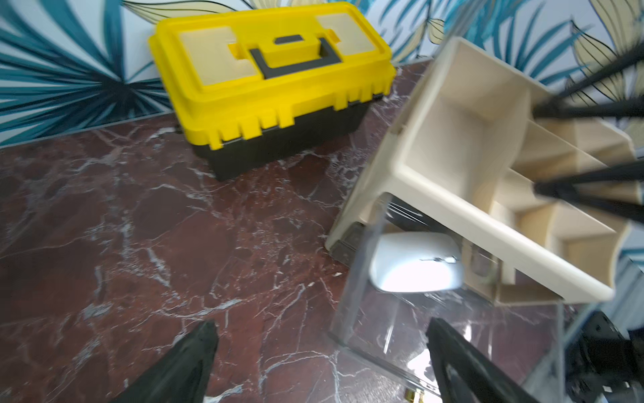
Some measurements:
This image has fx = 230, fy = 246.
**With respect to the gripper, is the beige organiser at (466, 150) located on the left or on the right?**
right

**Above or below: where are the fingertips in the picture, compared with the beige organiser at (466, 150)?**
below

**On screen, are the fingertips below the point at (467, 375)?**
no

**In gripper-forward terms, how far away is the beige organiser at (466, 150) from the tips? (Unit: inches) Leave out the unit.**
7.0

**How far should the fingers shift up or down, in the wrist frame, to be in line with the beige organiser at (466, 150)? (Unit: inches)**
0.9 up

